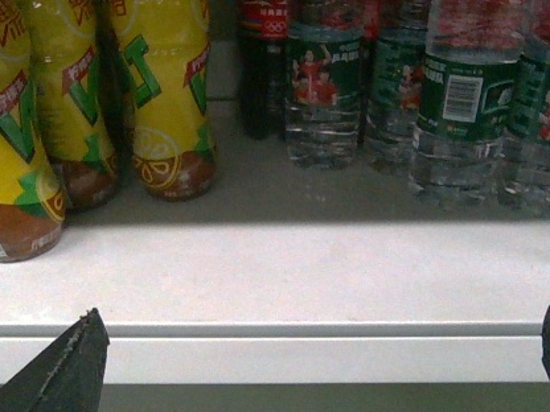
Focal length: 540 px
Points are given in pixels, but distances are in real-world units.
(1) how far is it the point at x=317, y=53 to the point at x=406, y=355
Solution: 24.2cm
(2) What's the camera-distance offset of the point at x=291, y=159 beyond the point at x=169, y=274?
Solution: 14.7cm
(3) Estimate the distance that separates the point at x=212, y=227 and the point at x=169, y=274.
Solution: 6.0cm
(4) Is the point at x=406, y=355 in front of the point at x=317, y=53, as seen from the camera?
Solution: yes
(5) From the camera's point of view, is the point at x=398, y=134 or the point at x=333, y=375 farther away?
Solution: the point at x=398, y=134
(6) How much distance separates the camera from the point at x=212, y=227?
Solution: 39.2cm
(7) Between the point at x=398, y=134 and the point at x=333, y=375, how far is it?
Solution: 22.6cm
